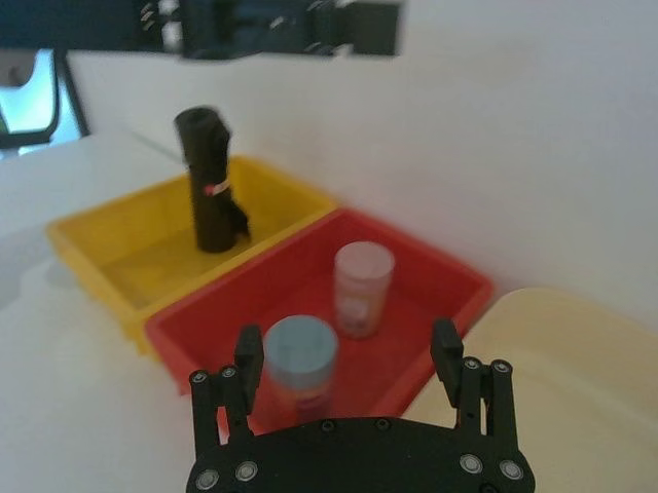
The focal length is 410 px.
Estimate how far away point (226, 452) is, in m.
0.104
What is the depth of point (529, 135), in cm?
31.3
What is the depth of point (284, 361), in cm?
26.2
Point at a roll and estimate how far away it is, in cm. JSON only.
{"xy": [209, 175], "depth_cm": 40.4}
